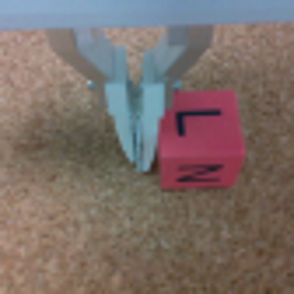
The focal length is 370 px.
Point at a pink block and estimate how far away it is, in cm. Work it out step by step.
Location: (201, 145)
Opposite edges: (159, 140), (243, 140)
Apparent span = 243 - 159 = 84 px
Actual span ≈ 3.8 cm
Depth = focal length · actual span / apparent span = 370 · 3.8 / 84 = 16.7 cm
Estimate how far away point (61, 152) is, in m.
0.194
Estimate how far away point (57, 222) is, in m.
0.175
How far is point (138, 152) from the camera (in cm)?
18.0
